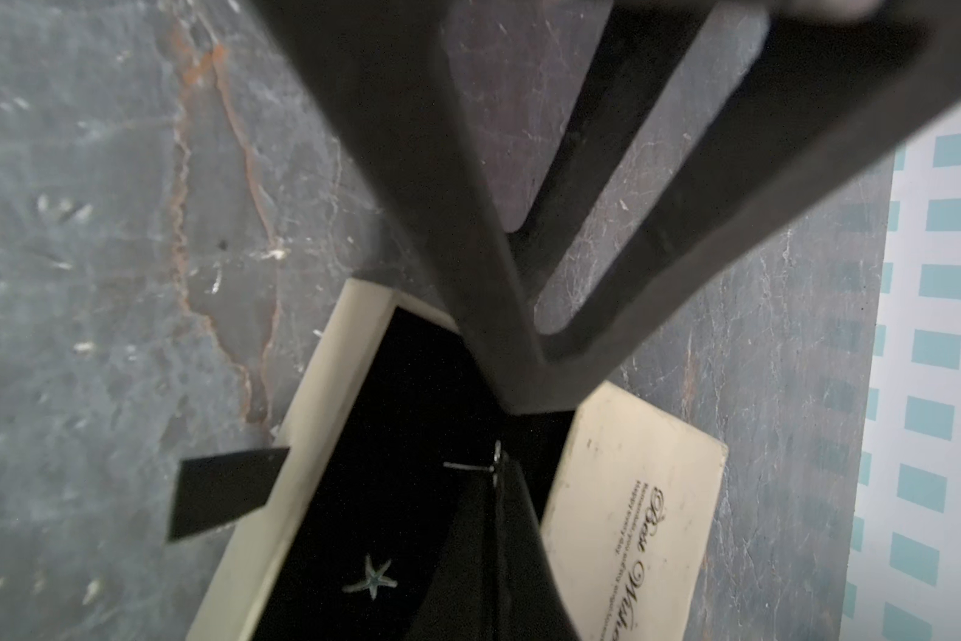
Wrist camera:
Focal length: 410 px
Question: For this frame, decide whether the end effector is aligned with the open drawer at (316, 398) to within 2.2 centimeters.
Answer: Nope.

